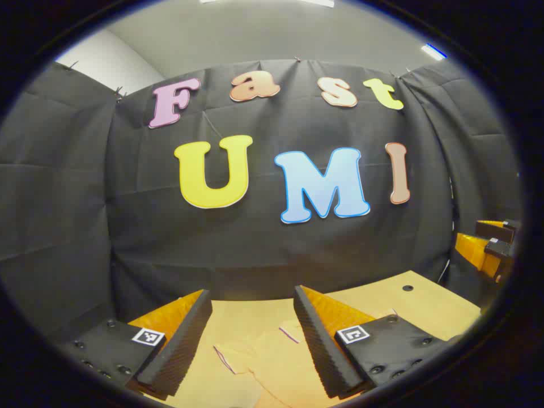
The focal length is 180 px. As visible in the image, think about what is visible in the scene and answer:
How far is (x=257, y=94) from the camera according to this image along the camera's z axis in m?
0.42

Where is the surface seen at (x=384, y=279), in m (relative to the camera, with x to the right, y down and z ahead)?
(0.353, 0.255, 0.431)

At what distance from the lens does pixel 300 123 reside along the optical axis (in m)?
0.42

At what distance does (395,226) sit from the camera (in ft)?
1.44

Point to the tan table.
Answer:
[421,309]

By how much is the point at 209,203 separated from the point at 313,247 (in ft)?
0.91

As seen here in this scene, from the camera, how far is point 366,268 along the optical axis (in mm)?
437

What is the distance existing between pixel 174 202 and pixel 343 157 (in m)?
0.44

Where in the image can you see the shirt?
(259,362)

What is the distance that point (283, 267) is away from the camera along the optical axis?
0.42 meters

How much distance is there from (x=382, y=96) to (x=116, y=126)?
0.94 metres

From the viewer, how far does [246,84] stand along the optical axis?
41.9 centimetres

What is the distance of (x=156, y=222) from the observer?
1.295 ft

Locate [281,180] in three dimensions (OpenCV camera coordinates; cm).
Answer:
(2.4, -6.2, 42.0)

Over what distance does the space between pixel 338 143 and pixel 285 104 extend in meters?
0.18

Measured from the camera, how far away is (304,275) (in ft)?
1.40
